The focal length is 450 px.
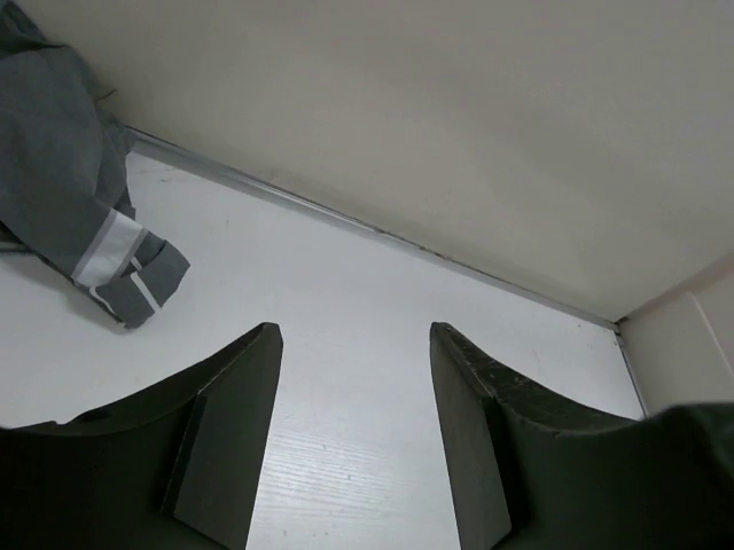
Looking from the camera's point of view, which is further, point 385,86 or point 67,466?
point 385,86

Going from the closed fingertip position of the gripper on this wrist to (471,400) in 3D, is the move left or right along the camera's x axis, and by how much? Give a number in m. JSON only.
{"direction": "right", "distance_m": 0.026}

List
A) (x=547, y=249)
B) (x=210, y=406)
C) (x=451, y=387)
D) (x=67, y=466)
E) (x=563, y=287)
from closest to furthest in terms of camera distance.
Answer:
(x=67, y=466) → (x=210, y=406) → (x=451, y=387) → (x=547, y=249) → (x=563, y=287)

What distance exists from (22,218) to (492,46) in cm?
51.9

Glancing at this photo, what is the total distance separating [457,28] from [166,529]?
1.803 ft

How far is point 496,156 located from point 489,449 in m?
0.615

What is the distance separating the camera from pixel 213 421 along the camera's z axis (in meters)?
0.087

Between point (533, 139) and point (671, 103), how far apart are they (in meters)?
0.172

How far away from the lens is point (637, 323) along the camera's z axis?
97.3 cm

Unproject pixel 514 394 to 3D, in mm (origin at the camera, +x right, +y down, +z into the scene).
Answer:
(27, 21, 84)

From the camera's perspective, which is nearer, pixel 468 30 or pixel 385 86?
pixel 468 30

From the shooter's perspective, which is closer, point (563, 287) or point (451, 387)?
point (451, 387)

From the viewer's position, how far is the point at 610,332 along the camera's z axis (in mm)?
936

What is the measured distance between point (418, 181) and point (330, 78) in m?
0.200

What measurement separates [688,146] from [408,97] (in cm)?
40.6

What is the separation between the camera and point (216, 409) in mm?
89

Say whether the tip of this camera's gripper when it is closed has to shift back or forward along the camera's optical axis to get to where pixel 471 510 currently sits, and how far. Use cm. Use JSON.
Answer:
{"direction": "back", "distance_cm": 5.7}

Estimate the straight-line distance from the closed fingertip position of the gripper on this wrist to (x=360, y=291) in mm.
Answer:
490

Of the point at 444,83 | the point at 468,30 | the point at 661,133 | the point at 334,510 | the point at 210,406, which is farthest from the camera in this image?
the point at 661,133

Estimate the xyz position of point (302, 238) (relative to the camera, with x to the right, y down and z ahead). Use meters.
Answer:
(-0.097, -0.061, 0.641)

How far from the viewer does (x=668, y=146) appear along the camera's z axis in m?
0.624

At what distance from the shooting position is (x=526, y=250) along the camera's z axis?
2.609 ft

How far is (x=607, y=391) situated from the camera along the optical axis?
811 mm

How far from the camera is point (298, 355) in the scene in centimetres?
53.5

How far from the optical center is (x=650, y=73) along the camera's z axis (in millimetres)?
540

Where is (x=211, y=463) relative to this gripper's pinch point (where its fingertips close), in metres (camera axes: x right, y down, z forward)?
(-0.025, 0.019, -0.064)

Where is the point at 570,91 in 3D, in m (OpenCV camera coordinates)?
(0.251, -0.239, 0.557)
